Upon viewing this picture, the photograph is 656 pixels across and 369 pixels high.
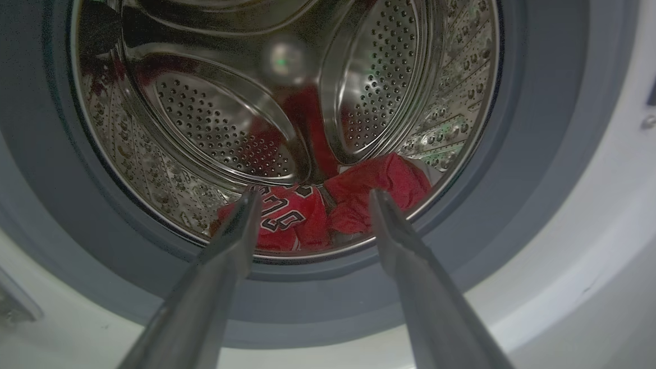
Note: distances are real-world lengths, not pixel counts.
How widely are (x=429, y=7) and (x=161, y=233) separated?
51.2cm

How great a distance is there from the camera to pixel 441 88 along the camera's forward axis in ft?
1.565

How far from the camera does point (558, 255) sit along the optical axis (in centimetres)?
21.2

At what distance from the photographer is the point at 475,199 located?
0.733 ft

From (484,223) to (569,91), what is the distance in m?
0.101

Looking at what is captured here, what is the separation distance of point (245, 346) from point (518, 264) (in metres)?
0.218

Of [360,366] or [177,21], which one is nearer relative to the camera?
[360,366]

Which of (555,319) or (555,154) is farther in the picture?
(555,319)

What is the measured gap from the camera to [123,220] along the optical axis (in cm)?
19.9

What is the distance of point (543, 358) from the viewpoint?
255 millimetres

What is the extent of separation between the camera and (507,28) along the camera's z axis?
0.182 metres

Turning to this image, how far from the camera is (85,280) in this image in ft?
0.509

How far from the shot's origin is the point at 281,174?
1.915 ft

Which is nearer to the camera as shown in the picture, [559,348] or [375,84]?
[559,348]

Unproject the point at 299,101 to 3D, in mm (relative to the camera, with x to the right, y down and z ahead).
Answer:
(-54, -154, 507)

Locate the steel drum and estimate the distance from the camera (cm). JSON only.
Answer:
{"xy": [217, 128], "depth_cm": 51.1}

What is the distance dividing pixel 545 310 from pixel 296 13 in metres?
0.484

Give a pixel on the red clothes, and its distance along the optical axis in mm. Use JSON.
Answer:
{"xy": [301, 217], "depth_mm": 403}

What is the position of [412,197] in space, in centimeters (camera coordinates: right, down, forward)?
(10.8, 1.7, 35.9)
